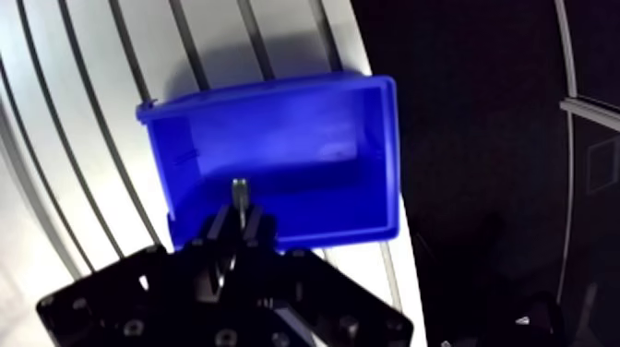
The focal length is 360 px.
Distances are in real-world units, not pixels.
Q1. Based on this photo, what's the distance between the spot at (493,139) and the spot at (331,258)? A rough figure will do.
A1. approx 120 cm

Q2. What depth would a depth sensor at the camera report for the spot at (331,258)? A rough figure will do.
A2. The spot at (331,258) sits about 32 cm away.

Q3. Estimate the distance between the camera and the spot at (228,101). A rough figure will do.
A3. 19 cm, roughly.

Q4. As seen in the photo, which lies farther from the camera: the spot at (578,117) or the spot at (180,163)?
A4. The spot at (578,117), I'd say.

